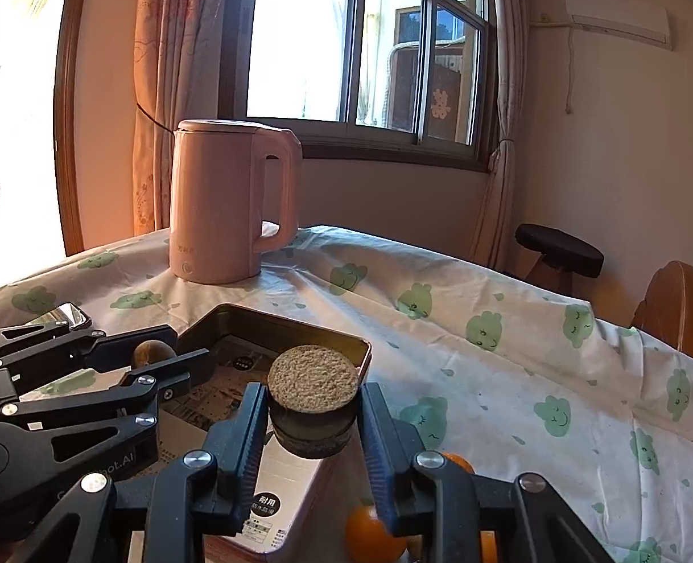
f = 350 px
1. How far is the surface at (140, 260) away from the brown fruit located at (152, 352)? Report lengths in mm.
373 mm
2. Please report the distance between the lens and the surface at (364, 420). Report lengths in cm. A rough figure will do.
10 cm
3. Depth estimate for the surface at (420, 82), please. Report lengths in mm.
1648 mm
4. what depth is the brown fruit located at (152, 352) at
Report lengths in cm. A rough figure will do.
15 cm
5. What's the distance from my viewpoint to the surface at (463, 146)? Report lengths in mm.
2038 mm
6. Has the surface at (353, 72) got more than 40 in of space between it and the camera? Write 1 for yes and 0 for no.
1
